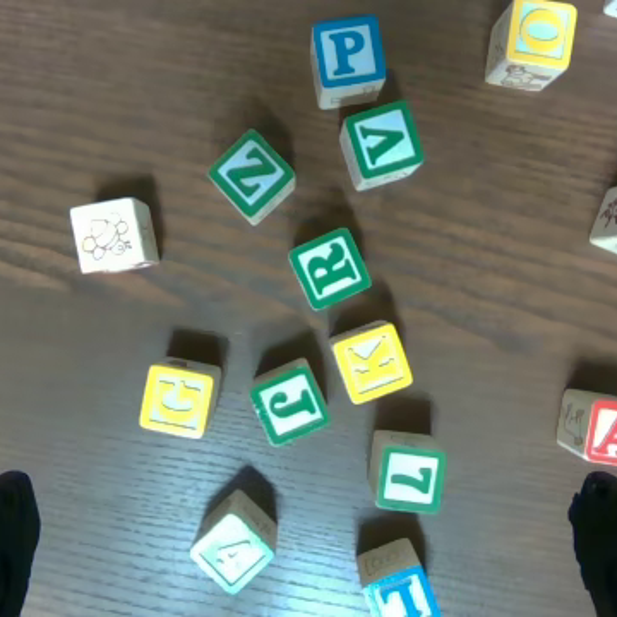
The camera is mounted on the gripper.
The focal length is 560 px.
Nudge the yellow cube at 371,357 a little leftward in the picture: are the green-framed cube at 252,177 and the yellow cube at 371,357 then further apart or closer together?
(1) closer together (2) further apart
1
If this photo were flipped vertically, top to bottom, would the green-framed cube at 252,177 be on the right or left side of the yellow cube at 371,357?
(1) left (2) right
1
